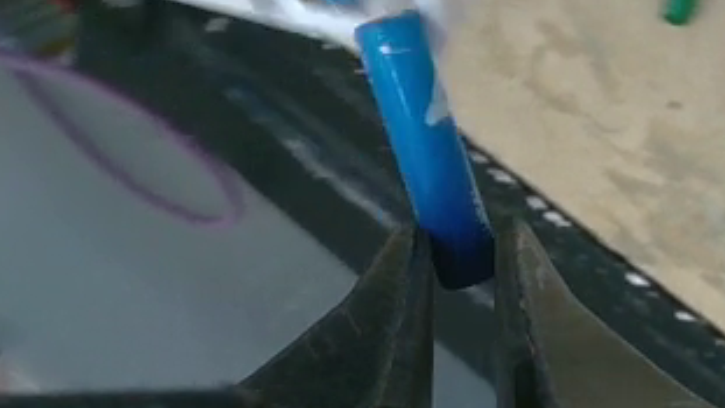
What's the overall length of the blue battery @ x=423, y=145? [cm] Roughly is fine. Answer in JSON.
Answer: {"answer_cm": 4}
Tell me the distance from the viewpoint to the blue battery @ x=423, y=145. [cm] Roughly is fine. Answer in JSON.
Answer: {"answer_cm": 13}
